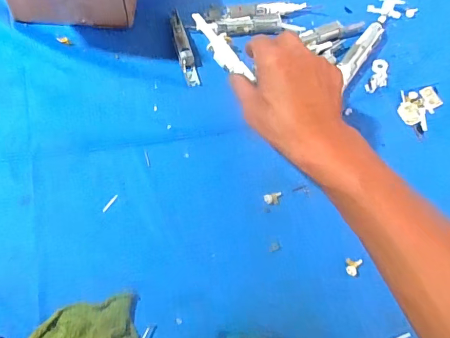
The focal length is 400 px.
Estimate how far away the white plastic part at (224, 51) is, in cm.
48.1
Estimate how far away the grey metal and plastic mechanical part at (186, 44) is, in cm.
49.6
